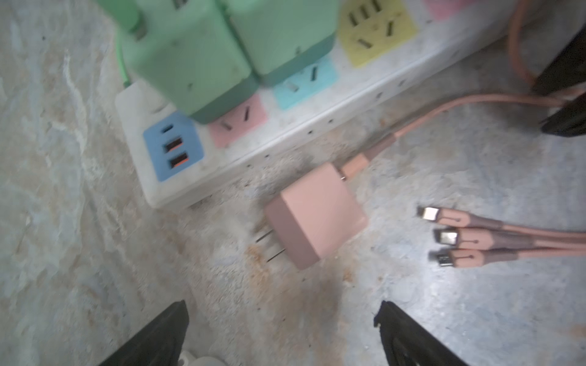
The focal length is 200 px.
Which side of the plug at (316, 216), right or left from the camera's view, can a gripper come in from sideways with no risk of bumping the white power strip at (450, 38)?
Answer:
left
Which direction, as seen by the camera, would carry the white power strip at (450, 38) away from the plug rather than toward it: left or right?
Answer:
right
